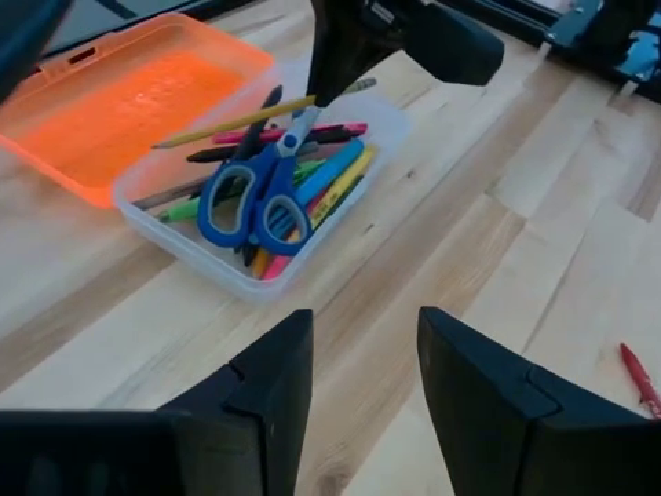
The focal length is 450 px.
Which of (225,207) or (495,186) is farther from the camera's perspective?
(495,186)

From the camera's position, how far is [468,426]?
7.6 cm

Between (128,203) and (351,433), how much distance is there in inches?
7.99

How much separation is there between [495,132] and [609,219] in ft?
0.434

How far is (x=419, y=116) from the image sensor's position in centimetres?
44.3

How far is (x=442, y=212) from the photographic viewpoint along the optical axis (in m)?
0.367

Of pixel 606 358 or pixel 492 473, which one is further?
pixel 606 358

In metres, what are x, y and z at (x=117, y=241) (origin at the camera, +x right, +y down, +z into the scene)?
(-0.147, -0.004, 0.307)

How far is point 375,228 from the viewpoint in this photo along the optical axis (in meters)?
0.347

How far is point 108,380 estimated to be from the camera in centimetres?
25.0

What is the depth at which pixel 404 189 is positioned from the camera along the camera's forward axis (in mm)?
377

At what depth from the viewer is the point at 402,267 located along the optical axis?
32.7 cm

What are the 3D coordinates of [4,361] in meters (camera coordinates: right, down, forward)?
(-0.184, 0.064, 0.248)

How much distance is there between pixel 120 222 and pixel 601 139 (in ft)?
1.527

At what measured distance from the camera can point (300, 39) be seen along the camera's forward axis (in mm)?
502

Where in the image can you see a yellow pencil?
(280, 112)

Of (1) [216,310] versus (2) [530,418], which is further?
(1) [216,310]

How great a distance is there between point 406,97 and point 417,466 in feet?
1.152
